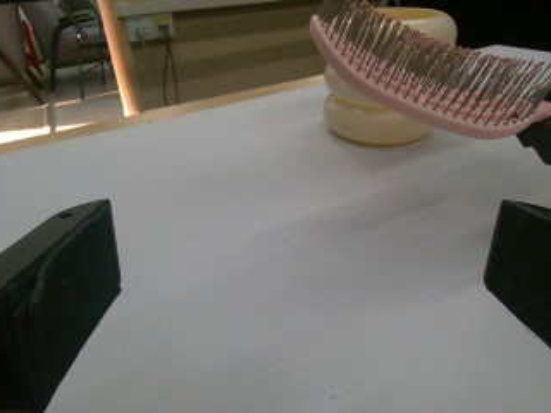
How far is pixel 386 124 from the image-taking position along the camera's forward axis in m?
0.316

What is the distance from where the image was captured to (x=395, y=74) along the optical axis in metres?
0.177

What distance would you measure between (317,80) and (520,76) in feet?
1.397

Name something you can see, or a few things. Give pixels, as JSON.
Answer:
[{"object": "cream ribbed holder", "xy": [379, 112]}]

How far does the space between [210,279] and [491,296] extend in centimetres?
14.3

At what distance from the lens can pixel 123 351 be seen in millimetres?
166

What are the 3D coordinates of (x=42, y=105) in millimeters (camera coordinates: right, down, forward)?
(-1772, -765, 2753)

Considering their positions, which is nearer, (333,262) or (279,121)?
(333,262)

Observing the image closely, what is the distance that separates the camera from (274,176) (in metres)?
0.299

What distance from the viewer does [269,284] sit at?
0.653 ft

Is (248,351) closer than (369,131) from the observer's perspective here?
Yes

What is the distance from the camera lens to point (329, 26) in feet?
0.612

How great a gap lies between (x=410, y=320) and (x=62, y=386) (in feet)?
0.511

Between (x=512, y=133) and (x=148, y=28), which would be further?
(x=148, y=28)

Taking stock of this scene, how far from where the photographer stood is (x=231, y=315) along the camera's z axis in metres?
0.182

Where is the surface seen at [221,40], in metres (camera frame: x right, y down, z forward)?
(-0.227, -0.691, 1.543)

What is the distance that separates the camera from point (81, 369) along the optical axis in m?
0.159

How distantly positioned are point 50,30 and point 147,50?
1.973 meters
